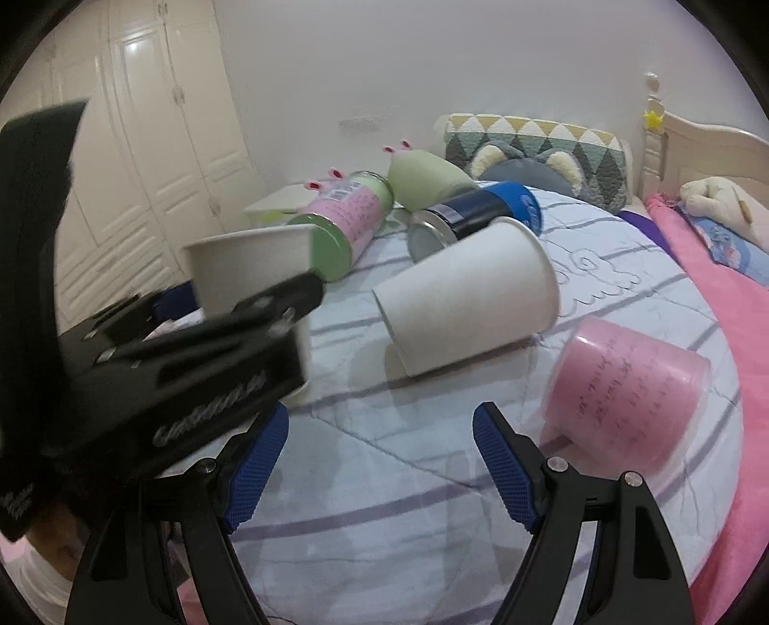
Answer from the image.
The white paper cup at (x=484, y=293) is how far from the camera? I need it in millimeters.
About 129 mm

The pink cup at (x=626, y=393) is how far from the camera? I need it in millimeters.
About 76 mm

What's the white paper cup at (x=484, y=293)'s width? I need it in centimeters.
About 5.6 cm

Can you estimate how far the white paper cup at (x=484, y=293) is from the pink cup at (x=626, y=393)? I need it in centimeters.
About 7.6 cm

